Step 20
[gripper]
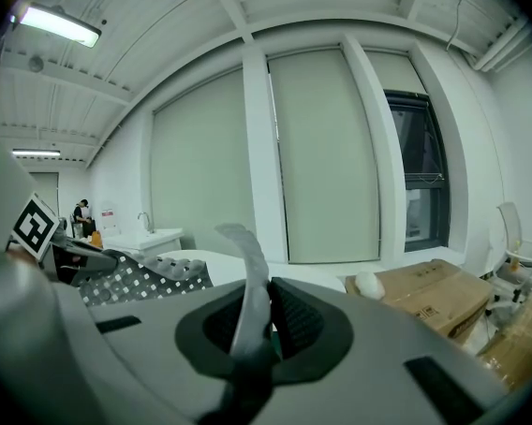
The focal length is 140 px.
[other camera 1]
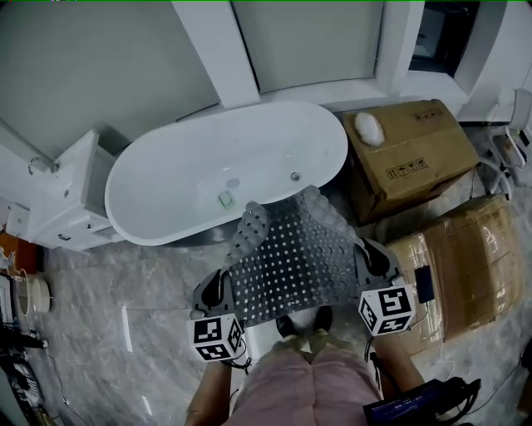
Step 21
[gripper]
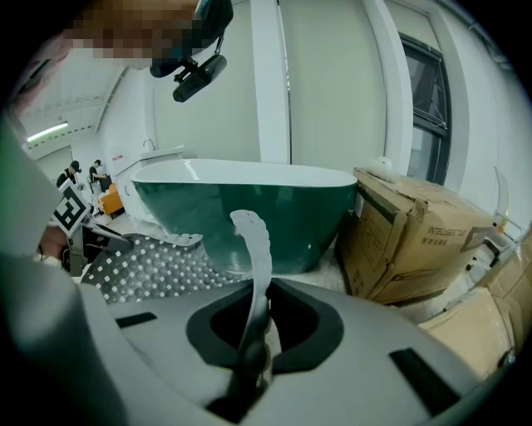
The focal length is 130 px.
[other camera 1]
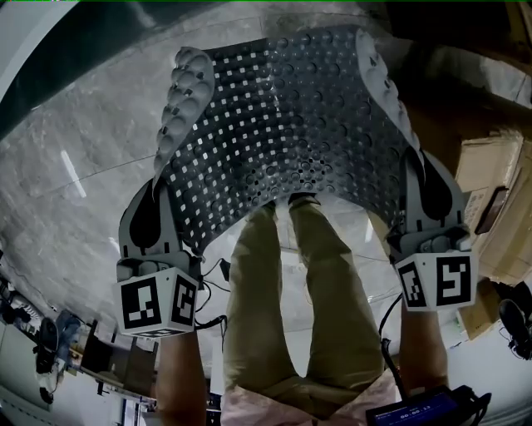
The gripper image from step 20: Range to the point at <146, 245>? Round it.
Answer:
94 cm.
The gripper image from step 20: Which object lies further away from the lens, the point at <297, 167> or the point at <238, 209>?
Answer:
The point at <238, 209>.
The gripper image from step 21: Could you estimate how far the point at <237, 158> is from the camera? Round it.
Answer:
116 cm.
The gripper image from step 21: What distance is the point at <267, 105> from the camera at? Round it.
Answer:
75 cm.
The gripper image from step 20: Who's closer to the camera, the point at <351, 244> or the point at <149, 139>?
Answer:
The point at <351, 244>.
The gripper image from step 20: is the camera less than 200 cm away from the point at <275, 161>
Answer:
Yes.
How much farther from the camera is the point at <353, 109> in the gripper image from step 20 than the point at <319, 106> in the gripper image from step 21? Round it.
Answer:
17 cm.
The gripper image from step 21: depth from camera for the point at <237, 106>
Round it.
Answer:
92 cm.
